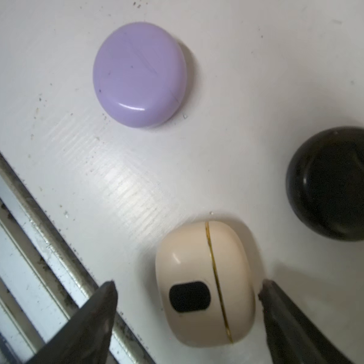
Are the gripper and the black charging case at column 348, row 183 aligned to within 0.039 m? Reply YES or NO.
NO
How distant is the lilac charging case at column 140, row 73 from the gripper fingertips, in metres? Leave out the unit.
0.099
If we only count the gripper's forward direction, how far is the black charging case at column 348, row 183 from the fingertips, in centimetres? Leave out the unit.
1.5
